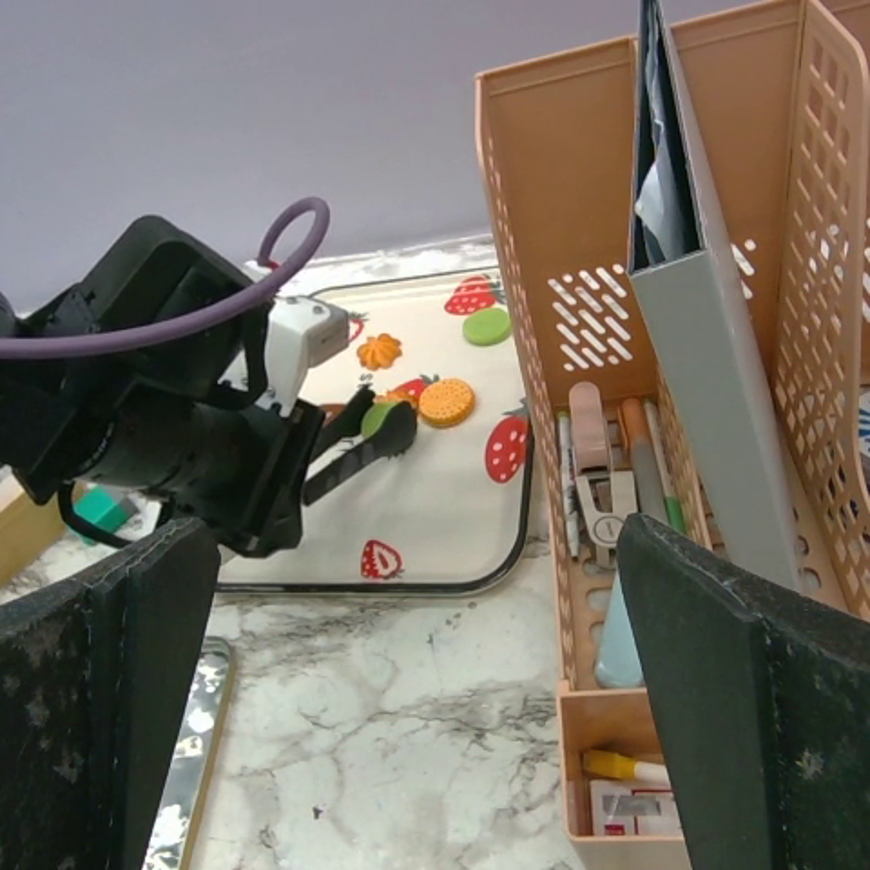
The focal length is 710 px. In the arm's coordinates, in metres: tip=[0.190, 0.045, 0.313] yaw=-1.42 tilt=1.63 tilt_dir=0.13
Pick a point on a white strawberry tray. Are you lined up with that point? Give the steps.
White strawberry tray: pixel (428, 521)
Spot straight below the gripper: (558, 824)
Gap right in the picture: about -0.080 m
Gap up in the picture: about 0.235 m
Picture right, in the arm's axes = (cos(yaw), sin(yaw)) = (cos(-1.42), sin(-1.42)) = (0.150, -0.989)
Picture up, in the arm's axes = (-sin(yaw), cos(yaw)) = (0.989, 0.150)
Move = gap right * picture right + gap up * picture up = -0.080 * (0.150, -0.989) + 0.235 * (0.989, 0.150) = (0.220, 0.114) m
New position = tip + move = (0.190, 0.045) + (0.220, 0.114) = (0.410, 0.159) m
Distance to move = sqrt(0.220^2 + 0.114^2) = 0.248 m
Lined up (within 0.02 m)? 0.248 >= 0.02, so no
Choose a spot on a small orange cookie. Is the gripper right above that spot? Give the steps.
Small orange cookie: pixel (450, 399)
Spot straight below the gripper: (558, 824)
Gap right in the picture: about -0.057 m
Gap up in the picture: about 0.346 m
Picture right, in the arm's axes = (cos(yaw), sin(yaw)) = (cos(-1.42), sin(-1.42)) = (0.150, -0.989)
Picture up, in the arm's axes = (-sin(yaw), cos(yaw)) = (0.989, 0.150)
Move = gap right * picture right + gap up * picture up = -0.057 * (0.150, -0.989) + 0.346 * (0.989, 0.150) = (0.334, 0.108) m
New position = tip + move = (0.190, 0.045) + (0.334, 0.108) = (0.524, 0.153) m
Distance to move = sqrt(0.334^2 + 0.108^2) = 0.351 m
Lined up (within 0.02 m)? 0.351 >= 0.02, so no
